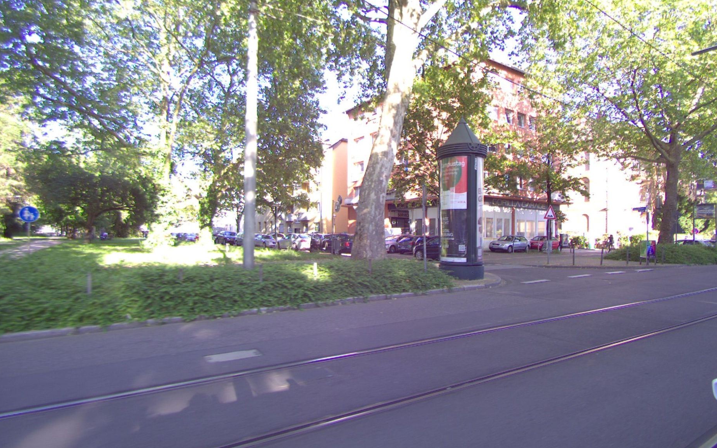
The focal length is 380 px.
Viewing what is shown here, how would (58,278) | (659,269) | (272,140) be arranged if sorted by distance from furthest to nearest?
(272,140) > (659,269) > (58,278)

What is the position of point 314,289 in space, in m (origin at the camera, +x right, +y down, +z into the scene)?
(-1.02, 1.46, 8.91)

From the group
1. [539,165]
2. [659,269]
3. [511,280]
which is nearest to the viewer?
[511,280]

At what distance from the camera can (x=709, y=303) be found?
8.45 meters

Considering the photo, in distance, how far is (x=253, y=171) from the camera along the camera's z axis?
10004mm

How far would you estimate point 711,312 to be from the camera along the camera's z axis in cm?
752

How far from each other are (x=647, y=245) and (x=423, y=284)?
16437 millimetres

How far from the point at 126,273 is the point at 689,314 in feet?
36.5

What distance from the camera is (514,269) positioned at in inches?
634

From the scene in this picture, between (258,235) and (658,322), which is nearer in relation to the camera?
(658,322)

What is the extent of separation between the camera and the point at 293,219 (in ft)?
193

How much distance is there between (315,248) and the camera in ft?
74.4

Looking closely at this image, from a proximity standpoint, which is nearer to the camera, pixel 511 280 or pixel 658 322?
pixel 658 322

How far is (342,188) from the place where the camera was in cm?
5433

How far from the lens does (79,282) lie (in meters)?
7.06

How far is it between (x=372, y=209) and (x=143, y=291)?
22.5 feet

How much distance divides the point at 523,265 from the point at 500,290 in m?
8.61

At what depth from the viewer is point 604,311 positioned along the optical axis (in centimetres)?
745

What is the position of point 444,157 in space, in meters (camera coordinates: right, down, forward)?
(2.94, -2.18, 13.06)

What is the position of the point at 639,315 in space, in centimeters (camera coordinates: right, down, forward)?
(523, 164, 708)

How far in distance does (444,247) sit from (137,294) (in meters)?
9.17

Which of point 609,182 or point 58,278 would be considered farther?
point 609,182

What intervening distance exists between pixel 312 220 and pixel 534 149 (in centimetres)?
3159
